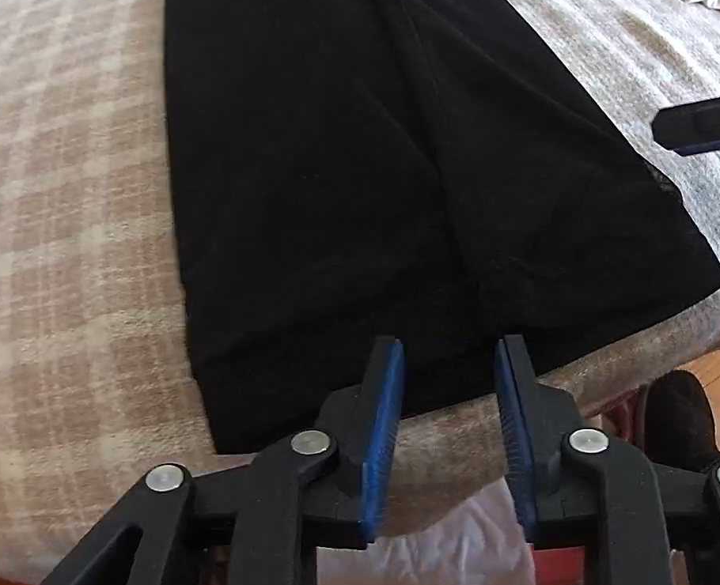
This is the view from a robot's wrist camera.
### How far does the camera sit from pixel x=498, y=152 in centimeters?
19.4 cm.

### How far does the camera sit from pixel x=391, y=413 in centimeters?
9.9 cm.

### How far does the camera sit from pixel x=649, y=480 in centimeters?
6.3 cm.

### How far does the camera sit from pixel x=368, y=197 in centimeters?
17.9 cm.

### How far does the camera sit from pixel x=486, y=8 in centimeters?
25.4 cm.

